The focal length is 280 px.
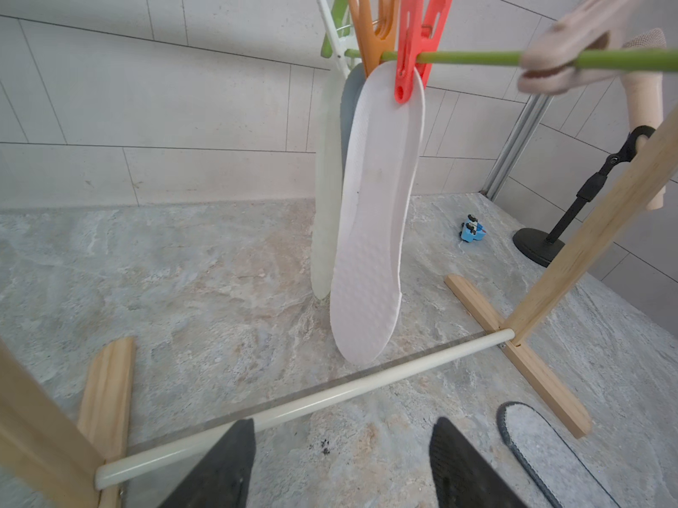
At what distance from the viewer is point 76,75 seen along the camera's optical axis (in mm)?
346

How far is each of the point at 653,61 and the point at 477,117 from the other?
0.642 meters

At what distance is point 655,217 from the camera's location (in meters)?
0.506

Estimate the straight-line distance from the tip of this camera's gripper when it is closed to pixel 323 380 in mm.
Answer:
192

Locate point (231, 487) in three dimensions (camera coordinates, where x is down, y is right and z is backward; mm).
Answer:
(57, -28, -72)

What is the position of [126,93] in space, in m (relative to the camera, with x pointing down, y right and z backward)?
(-0.190, -0.269, -0.373)

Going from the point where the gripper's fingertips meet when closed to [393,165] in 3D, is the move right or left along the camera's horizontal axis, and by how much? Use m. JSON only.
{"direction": "right", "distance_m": 0.031}

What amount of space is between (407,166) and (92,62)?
0.408 meters

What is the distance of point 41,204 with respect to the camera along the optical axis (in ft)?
1.316

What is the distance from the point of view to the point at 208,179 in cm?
47.0

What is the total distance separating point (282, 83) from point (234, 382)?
39.2cm

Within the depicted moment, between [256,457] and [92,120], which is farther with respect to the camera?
[92,120]

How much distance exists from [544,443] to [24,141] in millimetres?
666

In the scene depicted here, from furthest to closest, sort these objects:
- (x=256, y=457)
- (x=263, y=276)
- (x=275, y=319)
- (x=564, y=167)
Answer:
(x=564, y=167) > (x=263, y=276) > (x=275, y=319) > (x=256, y=457)

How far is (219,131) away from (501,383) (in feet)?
1.612

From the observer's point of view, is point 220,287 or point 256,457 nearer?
point 256,457

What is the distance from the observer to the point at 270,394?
25.5 centimetres

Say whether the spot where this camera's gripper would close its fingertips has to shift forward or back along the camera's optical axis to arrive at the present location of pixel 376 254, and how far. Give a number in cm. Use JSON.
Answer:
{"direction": "forward", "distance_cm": 10.1}

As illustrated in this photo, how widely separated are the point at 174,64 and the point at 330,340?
1.245ft

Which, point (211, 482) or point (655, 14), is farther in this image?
point (655, 14)

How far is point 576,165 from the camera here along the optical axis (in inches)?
23.99

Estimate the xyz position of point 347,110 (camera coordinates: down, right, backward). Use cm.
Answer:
(-8.9, 0.6, -19.3)

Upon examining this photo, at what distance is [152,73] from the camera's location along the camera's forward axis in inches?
14.63

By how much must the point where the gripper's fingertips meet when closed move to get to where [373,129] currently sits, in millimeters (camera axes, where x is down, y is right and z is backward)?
(-124, 19, -80)

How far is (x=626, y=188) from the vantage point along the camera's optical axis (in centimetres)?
24.4

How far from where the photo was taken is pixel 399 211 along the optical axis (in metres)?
0.173

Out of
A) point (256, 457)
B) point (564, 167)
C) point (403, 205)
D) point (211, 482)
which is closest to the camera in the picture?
point (211, 482)
